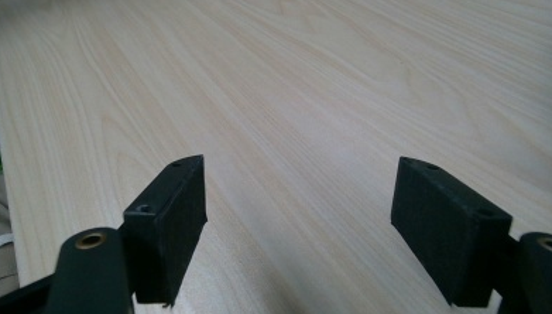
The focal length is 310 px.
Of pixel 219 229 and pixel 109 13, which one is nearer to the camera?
pixel 219 229

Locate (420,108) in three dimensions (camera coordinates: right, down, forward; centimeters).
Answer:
(8.6, -2.9, 18.4)

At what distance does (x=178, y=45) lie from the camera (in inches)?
10.00

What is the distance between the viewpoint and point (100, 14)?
305 millimetres

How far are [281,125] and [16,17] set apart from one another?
34.4 cm

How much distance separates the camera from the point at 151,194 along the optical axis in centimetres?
7.3

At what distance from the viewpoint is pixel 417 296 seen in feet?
0.415

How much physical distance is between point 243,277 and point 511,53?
0.218 metres

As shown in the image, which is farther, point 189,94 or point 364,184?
point 189,94

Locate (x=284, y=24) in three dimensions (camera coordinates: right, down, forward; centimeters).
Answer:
(0.7, -11.0, 25.4)

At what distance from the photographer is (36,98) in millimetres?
234

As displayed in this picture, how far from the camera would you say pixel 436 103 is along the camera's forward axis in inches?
7.26

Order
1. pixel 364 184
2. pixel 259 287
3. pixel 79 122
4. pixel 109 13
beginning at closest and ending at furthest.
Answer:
1. pixel 259 287
2. pixel 364 184
3. pixel 79 122
4. pixel 109 13

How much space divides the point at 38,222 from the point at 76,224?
0.024m

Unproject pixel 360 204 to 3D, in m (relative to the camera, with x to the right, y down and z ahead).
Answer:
(0.042, 0.023, 0.152)

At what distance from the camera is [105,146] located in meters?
0.196

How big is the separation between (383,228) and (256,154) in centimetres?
7.8

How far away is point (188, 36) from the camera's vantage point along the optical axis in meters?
0.261

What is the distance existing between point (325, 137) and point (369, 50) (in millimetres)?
87

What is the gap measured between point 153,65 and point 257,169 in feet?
0.450

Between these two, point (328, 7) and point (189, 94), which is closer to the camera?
point (189, 94)

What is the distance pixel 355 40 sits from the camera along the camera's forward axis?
0.753ft

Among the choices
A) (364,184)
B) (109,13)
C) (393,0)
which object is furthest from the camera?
(109,13)
